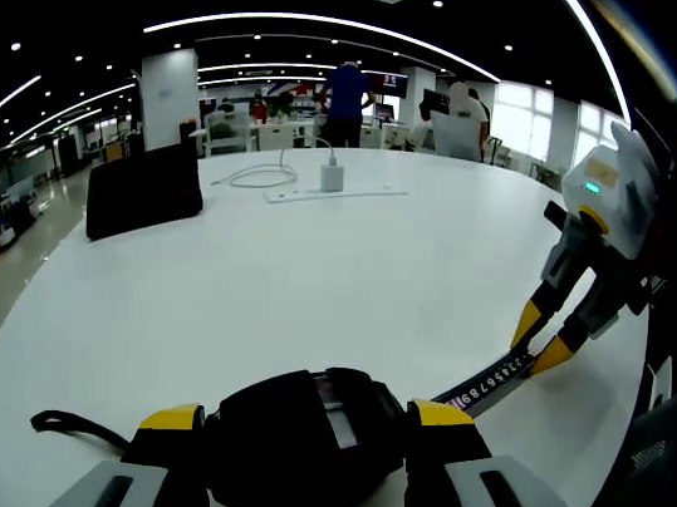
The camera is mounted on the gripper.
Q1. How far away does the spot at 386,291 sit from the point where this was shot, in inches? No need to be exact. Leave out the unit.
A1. 10

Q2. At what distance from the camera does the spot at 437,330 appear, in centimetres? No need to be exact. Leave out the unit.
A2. 22

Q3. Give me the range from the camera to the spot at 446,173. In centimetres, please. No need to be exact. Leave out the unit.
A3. 83

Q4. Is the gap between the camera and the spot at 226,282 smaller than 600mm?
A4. Yes

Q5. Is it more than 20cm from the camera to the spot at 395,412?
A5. No

